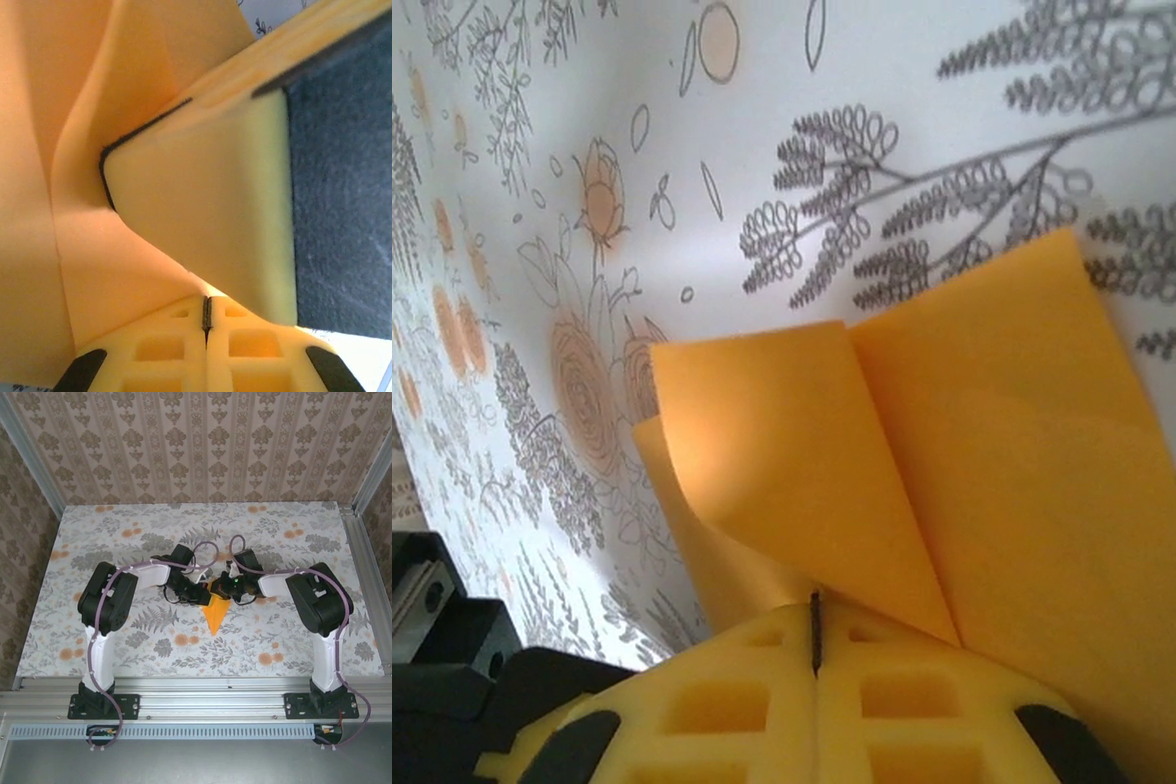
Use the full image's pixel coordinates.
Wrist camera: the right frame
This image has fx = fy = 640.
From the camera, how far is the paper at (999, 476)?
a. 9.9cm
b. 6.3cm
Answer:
b.
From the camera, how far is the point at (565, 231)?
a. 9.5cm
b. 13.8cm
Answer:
b.
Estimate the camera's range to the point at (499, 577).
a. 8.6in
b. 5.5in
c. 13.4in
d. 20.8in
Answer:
c.
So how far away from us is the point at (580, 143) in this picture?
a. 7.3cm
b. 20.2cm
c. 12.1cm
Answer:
c.
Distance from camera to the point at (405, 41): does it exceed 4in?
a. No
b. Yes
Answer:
b.
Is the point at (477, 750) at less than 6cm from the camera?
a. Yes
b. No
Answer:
b.
